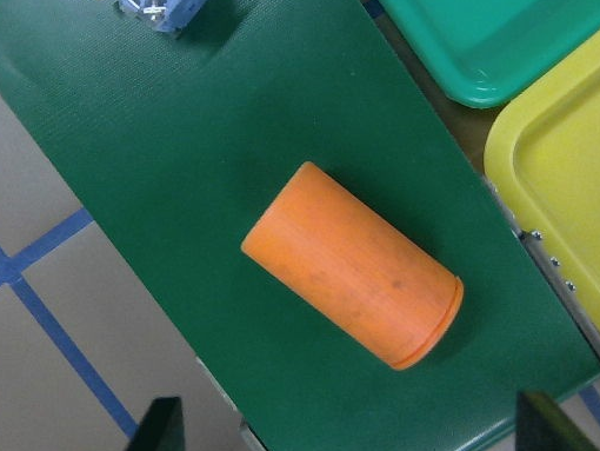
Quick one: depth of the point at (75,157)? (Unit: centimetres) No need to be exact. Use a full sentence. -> The distance from the camera to the point at (75,157) is 24 centimetres.
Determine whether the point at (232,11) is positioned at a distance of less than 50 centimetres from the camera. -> yep
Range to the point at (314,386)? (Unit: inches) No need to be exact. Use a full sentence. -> From where the picture was taken, the point at (314,386) is about 10 inches away.
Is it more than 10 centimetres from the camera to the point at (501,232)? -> yep
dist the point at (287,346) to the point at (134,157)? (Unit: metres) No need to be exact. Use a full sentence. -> In the real scene, the point at (287,346) and the point at (134,157) are separated by 0.11 metres, point to point.
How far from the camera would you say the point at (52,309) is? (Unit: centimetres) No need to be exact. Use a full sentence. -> The estimated depth of the point at (52,309) from the camera is 33 centimetres.
